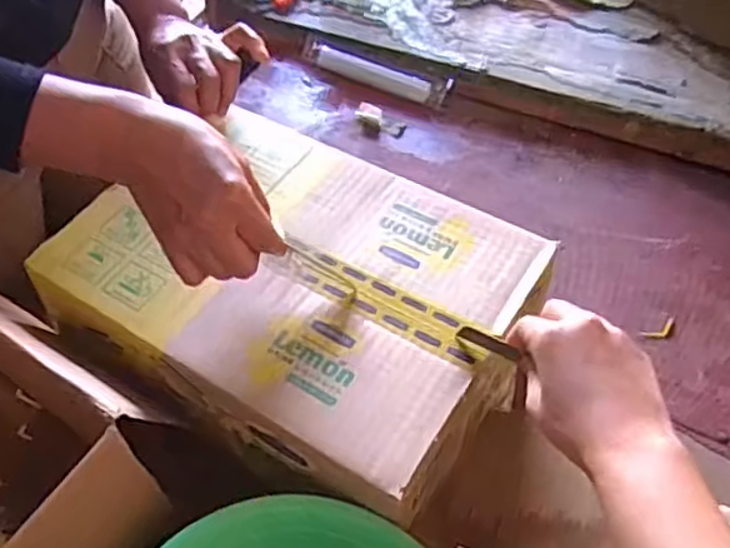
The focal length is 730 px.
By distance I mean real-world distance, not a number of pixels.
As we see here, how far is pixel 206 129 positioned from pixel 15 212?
1.116 ft

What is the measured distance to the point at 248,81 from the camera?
89.0 cm

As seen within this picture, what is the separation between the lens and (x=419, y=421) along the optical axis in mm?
473

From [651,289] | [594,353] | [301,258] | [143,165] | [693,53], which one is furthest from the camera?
[693,53]

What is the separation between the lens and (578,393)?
15.61 inches

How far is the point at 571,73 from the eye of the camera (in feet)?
2.792

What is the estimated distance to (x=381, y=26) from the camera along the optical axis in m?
0.916

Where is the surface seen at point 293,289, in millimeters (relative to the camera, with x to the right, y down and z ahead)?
(-53, 11, 534)

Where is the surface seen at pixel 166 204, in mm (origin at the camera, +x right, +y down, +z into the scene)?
(-126, -44, 455)

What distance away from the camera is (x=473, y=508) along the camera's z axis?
577 millimetres

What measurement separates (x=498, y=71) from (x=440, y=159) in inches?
5.20

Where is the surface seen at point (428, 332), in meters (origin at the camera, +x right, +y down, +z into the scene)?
(0.043, 0.040, 0.514)

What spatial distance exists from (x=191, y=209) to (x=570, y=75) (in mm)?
551

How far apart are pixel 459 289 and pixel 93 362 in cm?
29.7

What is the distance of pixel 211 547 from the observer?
466 mm

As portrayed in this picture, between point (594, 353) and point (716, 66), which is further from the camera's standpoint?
point (716, 66)

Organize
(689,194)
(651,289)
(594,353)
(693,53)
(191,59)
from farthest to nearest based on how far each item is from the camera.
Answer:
(693,53) → (689,194) → (651,289) → (191,59) → (594,353)

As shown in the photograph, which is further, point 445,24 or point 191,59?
point 445,24

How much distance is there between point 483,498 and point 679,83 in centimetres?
52.0

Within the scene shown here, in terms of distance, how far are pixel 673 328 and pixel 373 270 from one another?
300 mm

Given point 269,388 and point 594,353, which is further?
point 269,388

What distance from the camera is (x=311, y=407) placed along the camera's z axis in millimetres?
475

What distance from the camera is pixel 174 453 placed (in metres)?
0.594
